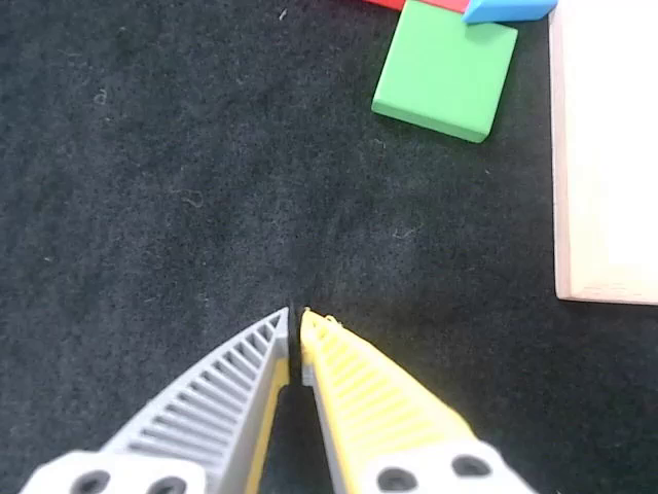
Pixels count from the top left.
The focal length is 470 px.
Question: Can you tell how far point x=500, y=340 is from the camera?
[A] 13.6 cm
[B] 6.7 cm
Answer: [A]

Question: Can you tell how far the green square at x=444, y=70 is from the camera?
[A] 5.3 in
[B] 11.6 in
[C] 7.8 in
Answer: [A]

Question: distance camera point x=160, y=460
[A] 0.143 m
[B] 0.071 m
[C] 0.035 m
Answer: [B]

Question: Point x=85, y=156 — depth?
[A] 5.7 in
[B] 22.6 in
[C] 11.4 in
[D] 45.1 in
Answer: [A]

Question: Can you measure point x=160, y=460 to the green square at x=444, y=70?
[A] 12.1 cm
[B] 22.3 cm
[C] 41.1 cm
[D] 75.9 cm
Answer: [A]

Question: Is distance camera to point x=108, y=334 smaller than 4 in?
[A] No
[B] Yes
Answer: [A]

